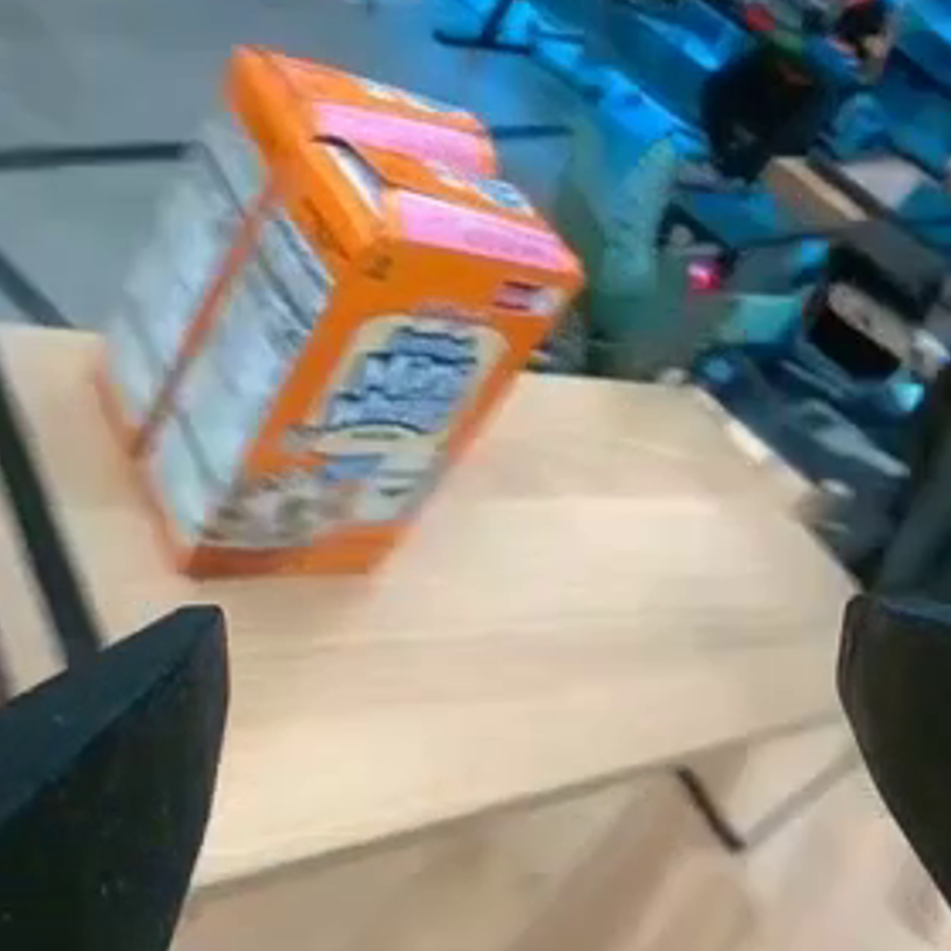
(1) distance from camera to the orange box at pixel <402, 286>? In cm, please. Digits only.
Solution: 26.5
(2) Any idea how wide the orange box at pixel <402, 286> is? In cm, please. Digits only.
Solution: 8.3
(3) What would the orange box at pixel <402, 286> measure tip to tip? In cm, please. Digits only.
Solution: 12.8
